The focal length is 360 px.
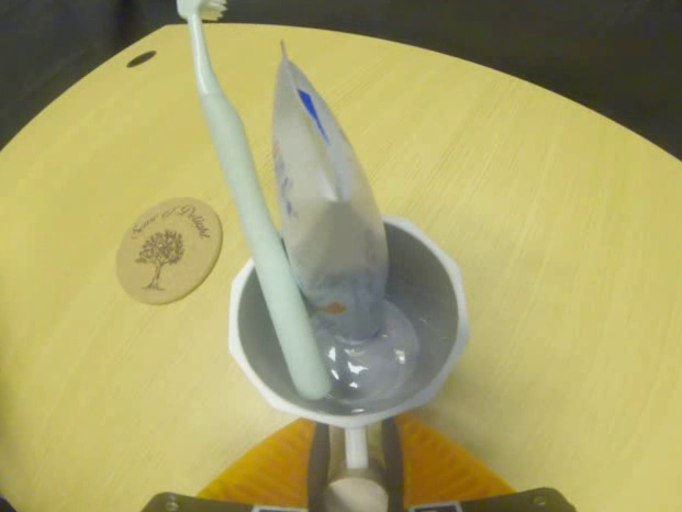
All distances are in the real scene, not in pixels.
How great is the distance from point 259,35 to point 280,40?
2.12 inches

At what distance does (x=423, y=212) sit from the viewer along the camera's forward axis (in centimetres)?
24.6

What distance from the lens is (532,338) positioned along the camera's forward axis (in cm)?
19.0

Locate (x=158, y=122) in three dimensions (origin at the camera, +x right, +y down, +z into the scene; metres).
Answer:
(-0.212, -0.176, 0.343)

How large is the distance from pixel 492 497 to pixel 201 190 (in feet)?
0.968

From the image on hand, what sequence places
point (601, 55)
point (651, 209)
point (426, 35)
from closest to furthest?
point (651, 209) < point (601, 55) < point (426, 35)

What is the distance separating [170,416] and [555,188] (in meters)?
0.343

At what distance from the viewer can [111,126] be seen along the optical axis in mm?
358

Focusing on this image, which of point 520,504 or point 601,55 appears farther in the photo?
point 601,55

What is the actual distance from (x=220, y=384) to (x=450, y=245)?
0.180 metres

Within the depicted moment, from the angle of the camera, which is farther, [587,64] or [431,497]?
[587,64]

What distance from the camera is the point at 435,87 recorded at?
0.331m

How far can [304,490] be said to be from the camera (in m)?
0.080

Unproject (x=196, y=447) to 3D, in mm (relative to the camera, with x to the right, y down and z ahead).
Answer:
(-90, 131, 172)

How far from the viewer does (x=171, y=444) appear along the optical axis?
173 mm

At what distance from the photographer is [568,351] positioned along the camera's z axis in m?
0.182

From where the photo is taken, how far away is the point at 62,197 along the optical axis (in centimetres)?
30.2
